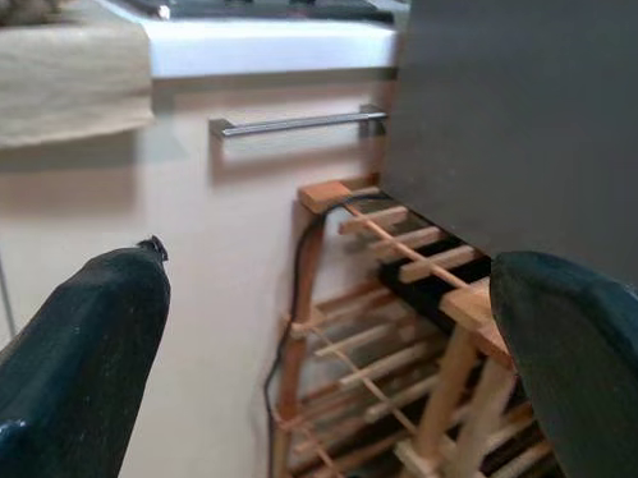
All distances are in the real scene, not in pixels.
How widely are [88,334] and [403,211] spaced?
507mm

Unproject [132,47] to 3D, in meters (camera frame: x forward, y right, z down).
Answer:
(0.370, -0.136, -0.140)

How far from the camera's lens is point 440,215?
1.728 feet

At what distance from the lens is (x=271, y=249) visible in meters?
0.590

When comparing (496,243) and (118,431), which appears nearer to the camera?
(118,431)

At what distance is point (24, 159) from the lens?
0.391 m

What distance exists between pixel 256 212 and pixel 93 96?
0.723 ft

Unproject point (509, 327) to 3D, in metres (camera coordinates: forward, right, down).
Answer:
(0.098, 0.035, 0.016)

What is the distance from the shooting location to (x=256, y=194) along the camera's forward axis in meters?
0.539

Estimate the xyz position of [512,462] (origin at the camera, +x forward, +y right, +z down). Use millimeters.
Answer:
(502, 178, 206)

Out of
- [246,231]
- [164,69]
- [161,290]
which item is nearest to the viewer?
[161,290]

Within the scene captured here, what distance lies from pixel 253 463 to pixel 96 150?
0.571 m

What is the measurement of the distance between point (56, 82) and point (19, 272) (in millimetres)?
176

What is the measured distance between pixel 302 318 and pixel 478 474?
25.7 centimetres

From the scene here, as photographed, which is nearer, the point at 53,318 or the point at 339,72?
the point at 53,318

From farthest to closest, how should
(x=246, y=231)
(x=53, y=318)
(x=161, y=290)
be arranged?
(x=246, y=231)
(x=161, y=290)
(x=53, y=318)

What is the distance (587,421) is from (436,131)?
45.3 cm

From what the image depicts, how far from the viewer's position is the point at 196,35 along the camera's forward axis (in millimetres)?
414

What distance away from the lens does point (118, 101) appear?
381mm

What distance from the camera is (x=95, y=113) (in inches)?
14.74

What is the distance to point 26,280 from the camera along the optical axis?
0.440 meters

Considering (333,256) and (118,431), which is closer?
(118,431)

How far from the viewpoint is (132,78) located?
379 millimetres
